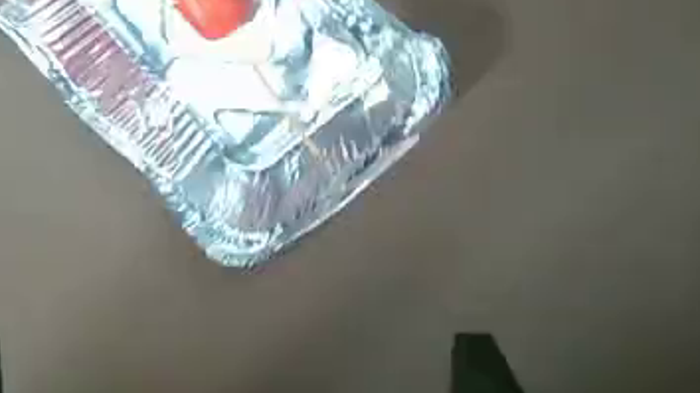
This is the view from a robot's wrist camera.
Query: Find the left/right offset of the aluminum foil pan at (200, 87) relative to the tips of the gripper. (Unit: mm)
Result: Left 34 mm.
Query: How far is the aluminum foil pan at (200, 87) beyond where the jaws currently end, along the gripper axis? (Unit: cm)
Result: 25.9 cm.
